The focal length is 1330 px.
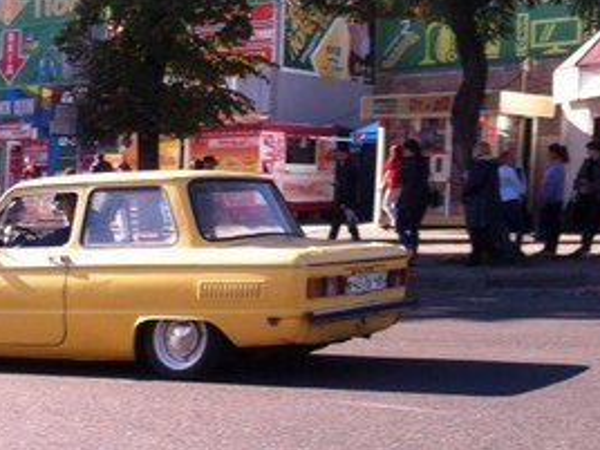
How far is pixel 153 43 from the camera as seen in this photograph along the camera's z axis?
20.2m

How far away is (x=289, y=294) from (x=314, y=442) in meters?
1.78

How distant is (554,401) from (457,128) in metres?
11.4

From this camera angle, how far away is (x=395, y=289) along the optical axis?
9.12m

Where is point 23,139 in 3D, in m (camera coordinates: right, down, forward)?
(-8.12, -2.50, 39.06)

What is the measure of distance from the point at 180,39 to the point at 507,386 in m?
13.4

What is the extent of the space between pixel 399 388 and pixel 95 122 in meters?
13.5

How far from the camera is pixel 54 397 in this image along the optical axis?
27.2ft

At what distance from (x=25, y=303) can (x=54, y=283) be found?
317 mm

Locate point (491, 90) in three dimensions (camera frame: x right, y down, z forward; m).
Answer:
(4.22, -2.96, 29.27)

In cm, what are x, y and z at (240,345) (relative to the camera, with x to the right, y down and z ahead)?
(-38, 77, 845)

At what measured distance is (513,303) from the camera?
47.2 feet

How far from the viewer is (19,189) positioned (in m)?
9.61

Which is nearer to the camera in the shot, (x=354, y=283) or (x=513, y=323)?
(x=354, y=283)

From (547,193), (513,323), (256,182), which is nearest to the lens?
(256,182)

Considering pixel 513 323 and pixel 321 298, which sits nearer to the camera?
pixel 321 298

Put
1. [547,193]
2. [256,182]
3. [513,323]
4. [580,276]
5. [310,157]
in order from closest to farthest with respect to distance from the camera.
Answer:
[256,182], [513,323], [580,276], [547,193], [310,157]

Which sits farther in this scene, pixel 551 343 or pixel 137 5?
pixel 137 5

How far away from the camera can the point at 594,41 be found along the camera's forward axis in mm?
25633

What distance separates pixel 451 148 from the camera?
90.3 ft

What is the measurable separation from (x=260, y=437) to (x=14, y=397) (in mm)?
2275

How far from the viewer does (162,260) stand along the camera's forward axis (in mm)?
8664

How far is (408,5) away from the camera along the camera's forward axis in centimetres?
1812
